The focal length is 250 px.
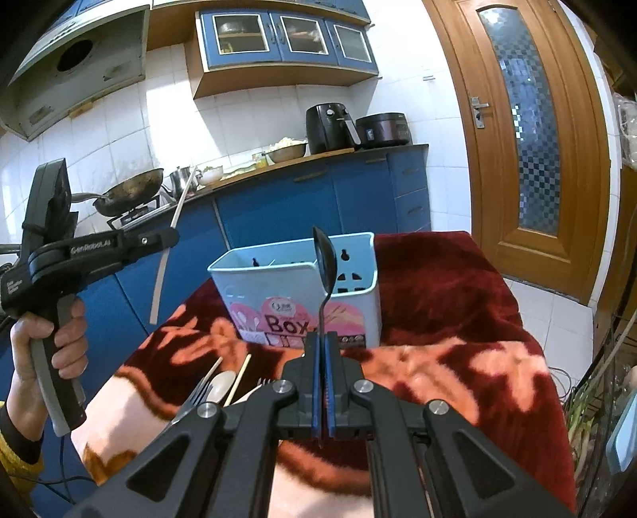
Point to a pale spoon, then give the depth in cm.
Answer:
(221,385), 23.3 cm

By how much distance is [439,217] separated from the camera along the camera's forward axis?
1.405 m

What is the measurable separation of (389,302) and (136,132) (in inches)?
50.82

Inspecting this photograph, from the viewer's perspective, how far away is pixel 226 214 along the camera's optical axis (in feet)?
2.343

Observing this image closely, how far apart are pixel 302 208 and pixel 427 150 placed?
3.134ft

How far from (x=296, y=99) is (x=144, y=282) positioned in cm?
131.3

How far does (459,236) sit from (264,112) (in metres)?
1.239

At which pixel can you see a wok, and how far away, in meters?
(131, 191), 0.611 meters

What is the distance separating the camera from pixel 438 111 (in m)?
1.034

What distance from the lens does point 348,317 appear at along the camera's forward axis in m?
0.240

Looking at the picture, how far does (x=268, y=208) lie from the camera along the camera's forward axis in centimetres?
79.8

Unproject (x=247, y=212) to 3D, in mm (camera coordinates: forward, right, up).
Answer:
(755, -235, 209)

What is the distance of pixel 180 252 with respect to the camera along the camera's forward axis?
2.149ft

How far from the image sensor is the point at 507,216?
1.027 m

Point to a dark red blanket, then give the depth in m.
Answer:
[450,303], 0.276 m

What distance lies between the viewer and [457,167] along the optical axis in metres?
1.142

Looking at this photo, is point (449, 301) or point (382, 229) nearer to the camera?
point (449, 301)

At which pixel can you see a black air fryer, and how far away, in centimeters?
[329, 128], 105.3 centimeters

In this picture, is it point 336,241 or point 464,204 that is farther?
point 464,204

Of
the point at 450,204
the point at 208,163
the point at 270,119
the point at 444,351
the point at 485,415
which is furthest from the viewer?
the point at 450,204

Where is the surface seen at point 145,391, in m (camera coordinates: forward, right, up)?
(0.240, -0.233, -0.155)

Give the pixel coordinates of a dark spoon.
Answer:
(325, 267)

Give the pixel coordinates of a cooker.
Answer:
(384,130)
